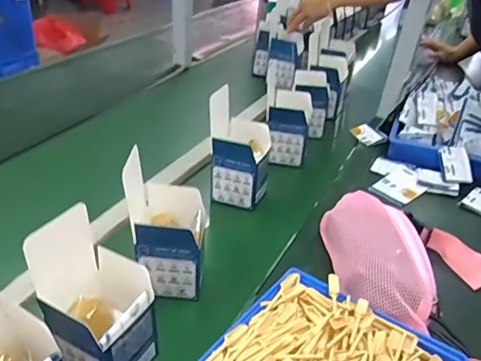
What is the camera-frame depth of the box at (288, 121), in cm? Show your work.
Edges: (275, 64), (276, 164)
Physical span across the view: about 20.1 cm
Span in pixels = sqrt((276 - 275)^2 + (164 - 64)^2) = 100 px
Focal length: about 450 px
Depth = focal length * physical span / span in pixels = 450 * 20.1 / 100 = 90.5 cm
